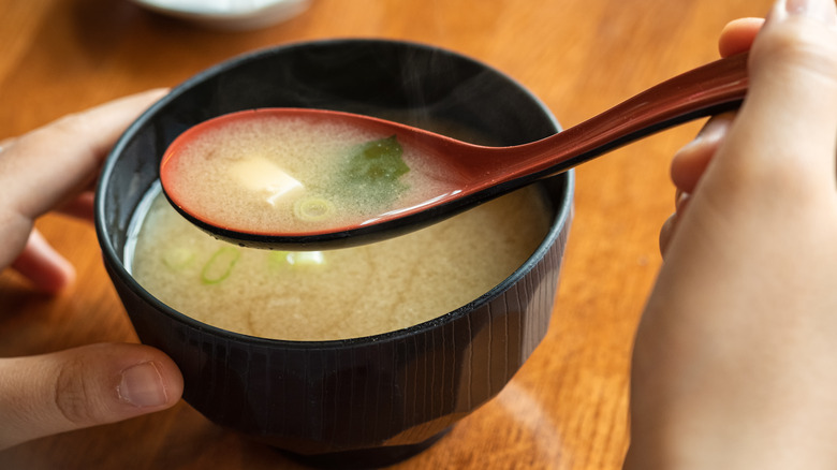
Question: How far away does the black soup bowl at 343,371 sit from the point where this was shot? (in cm) A rough figure will do.
Answer: 27 cm

Question: How far away does the spoon handle at 634,119 sit from the point where this was shot? (in cm) A rough figure will do.
Answer: 26 cm

Question: How far away does the red lacquer spoon at 482,161 sit from the point where this was shot? (in cm) A rough figure will do.
Answer: 30 cm

Question: Could you tell me whether the black soup bowl at 343,371 would fit into a gap 20 cm wide?
Answer: Yes

